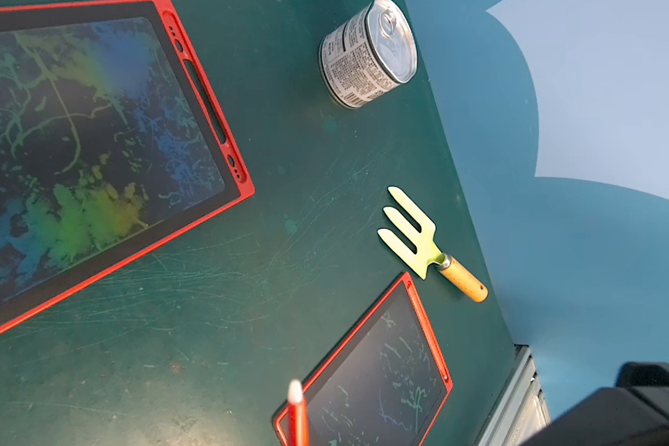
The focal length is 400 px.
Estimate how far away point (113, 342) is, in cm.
22.6
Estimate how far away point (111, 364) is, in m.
0.223
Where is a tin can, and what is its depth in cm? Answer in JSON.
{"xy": [366, 54], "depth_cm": 34.5}
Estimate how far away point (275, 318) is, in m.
0.304
